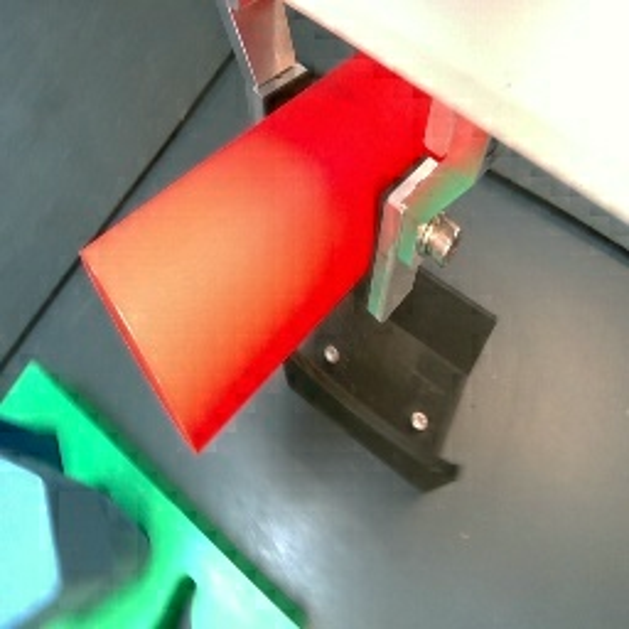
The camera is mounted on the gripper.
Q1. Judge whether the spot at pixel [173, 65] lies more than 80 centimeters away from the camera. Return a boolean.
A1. False

